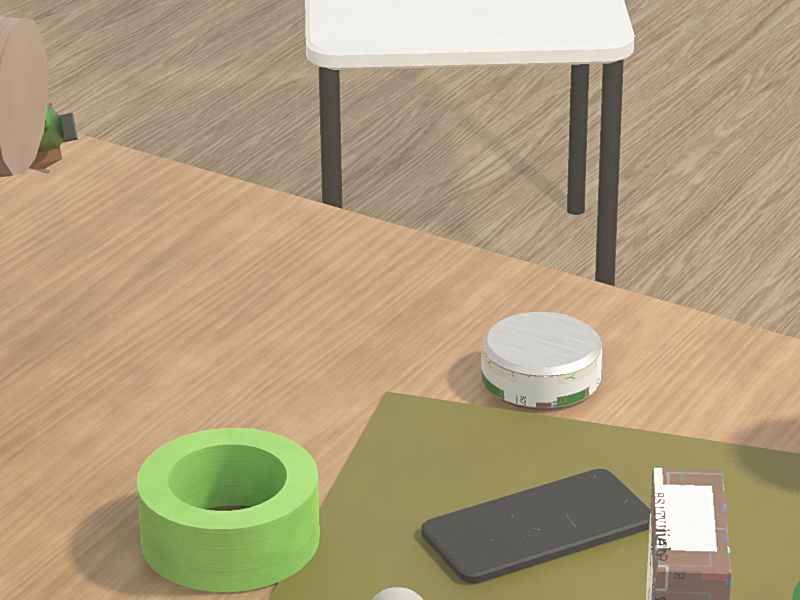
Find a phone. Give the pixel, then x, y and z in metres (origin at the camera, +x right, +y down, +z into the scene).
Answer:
(536, 525), at (0.088, 0.145, 1.599)

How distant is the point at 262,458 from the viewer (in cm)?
161.0

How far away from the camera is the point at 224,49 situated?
173.14 inches

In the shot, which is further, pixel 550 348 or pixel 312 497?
pixel 550 348

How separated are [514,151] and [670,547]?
2796mm

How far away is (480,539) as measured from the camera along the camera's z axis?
1.586 m

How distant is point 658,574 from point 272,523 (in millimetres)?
355

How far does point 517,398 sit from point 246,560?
276 millimetres

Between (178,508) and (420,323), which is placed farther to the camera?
(420,323)

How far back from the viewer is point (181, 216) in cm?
199.2

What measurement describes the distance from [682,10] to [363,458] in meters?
2.969

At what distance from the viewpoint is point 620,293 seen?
187.9cm

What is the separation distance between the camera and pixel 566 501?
63.85 inches

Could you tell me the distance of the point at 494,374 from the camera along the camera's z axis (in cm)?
173.8

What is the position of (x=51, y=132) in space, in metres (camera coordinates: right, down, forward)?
(-0.245, -0.118, 1.740)

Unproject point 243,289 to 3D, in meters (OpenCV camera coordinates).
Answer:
(-0.119, -0.008, 1.889)

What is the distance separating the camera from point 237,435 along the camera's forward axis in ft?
5.317

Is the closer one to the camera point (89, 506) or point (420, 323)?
point (89, 506)
